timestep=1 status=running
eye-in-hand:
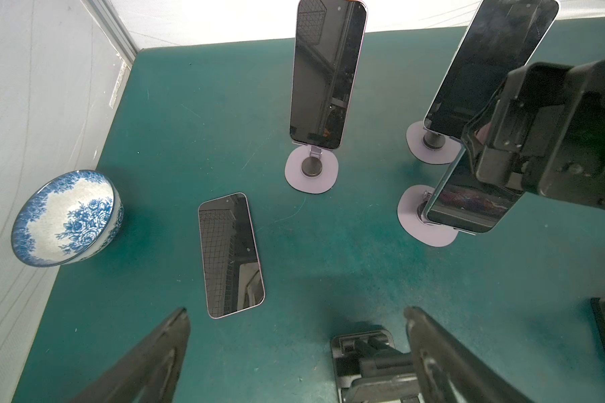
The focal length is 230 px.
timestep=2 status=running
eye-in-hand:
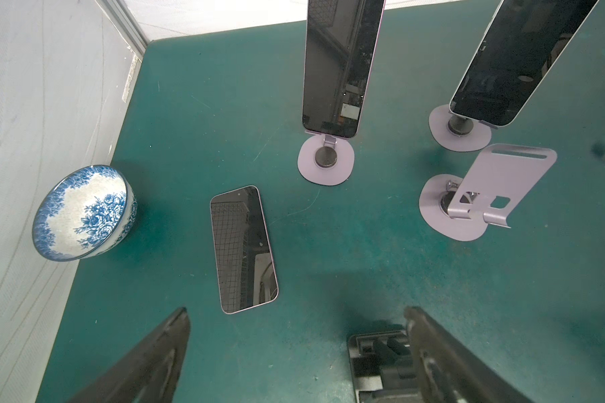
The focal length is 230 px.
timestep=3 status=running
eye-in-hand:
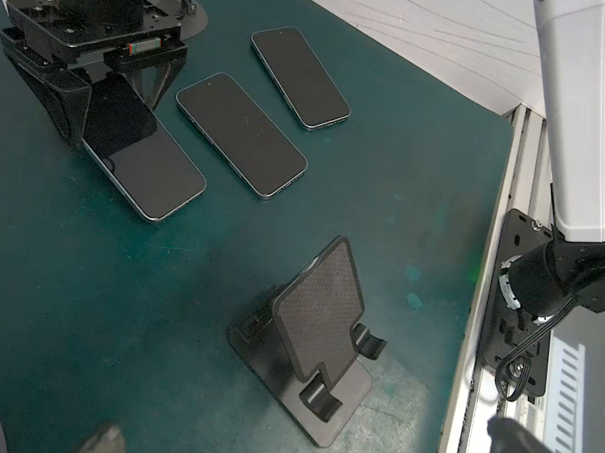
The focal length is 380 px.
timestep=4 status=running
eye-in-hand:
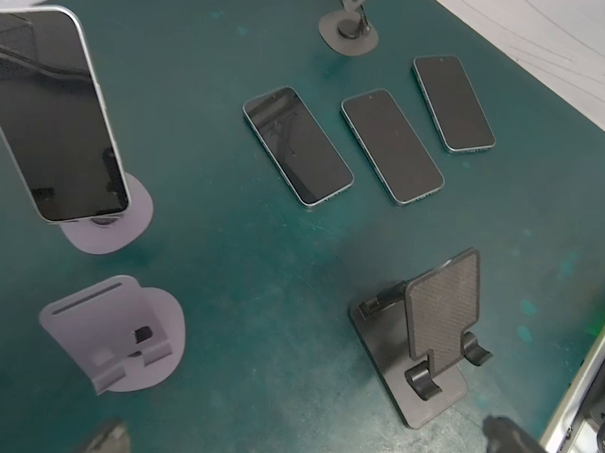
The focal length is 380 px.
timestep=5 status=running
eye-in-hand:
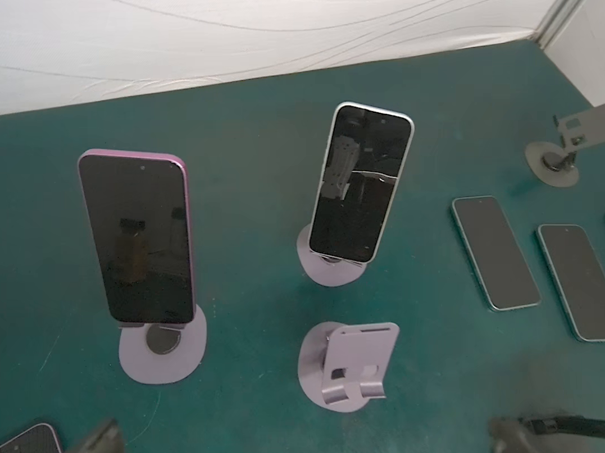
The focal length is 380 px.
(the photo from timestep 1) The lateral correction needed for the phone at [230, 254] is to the left.
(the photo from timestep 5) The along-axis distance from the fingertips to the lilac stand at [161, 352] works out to 21.5 centimeters.
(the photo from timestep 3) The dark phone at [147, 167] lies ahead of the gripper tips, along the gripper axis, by 27.4 centimeters.
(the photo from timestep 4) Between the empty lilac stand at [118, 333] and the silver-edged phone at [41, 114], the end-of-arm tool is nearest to the empty lilac stand.
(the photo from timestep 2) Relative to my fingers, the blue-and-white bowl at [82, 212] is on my left.
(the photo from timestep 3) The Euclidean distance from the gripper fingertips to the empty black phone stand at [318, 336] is 14.1 centimeters.
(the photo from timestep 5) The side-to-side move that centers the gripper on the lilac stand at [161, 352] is 14.1 centimeters to the left.
